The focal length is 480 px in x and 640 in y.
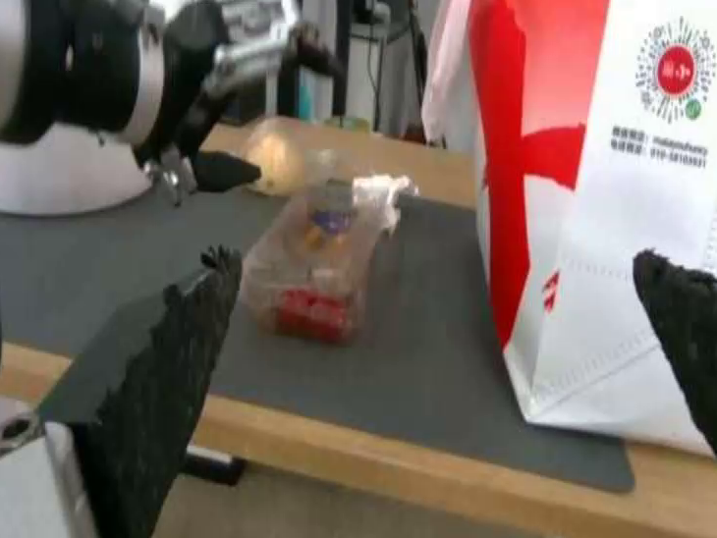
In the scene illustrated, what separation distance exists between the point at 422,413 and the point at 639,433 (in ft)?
0.516

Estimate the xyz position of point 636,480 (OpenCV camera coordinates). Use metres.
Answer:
(0.195, 0.111, 0.318)

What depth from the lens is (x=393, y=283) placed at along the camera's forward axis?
19.13 inches

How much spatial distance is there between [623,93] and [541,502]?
202mm

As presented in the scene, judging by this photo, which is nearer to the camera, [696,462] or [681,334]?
[681,334]

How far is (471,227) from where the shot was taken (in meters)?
0.626

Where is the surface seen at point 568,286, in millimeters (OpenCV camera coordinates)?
(142, 9, 313)

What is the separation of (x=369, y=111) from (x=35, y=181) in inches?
67.19

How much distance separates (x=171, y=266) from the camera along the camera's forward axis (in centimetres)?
46.1

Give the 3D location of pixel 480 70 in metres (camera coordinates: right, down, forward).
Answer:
(0.096, -0.117, 0.367)

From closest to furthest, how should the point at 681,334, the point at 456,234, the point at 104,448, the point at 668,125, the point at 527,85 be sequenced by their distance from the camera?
the point at 104,448 < the point at 681,334 < the point at 668,125 < the point at 527,85 < the point at 456,234

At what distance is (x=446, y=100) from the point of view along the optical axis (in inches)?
15.10

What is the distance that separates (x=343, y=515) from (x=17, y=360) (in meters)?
1.061

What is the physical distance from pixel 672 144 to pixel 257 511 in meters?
1.229

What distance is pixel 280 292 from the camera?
392 mm

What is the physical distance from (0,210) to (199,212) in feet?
0.600

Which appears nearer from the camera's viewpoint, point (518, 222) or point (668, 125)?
point (668, 125)

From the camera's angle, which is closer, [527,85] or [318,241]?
[527,85]

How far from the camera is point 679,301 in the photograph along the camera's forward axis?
0.098m

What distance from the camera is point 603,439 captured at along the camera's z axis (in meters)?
0.341

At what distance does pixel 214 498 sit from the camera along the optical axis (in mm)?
1306

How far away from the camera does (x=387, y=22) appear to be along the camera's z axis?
7.330ft

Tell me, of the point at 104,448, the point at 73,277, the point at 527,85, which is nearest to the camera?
the point at 104,448
